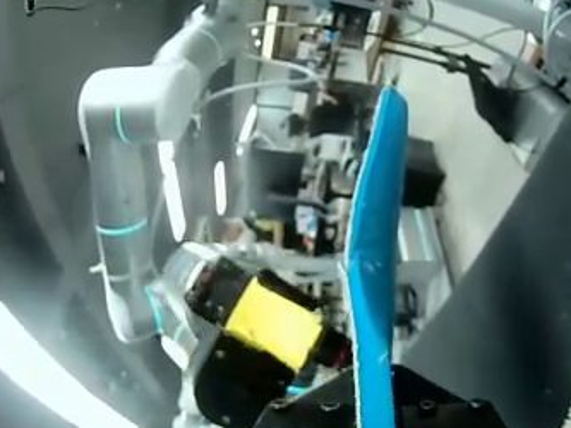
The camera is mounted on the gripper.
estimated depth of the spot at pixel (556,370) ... 0.6 ft
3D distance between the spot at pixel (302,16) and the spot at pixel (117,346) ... 17.5 ft
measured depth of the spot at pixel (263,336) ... 0.4 ft
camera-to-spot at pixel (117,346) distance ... 13.6 ft
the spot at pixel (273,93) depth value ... 17.2 ft
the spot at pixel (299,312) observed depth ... 0.4 ft
